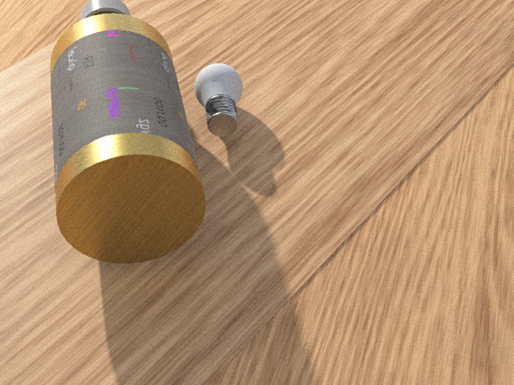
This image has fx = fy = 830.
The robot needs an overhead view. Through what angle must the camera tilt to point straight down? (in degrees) 47°
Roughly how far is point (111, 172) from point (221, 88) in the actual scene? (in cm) 12 cm
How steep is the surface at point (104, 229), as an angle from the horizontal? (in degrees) 90°
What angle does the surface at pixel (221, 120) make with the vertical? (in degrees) 0°
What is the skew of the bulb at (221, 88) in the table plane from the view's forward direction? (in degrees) 5°
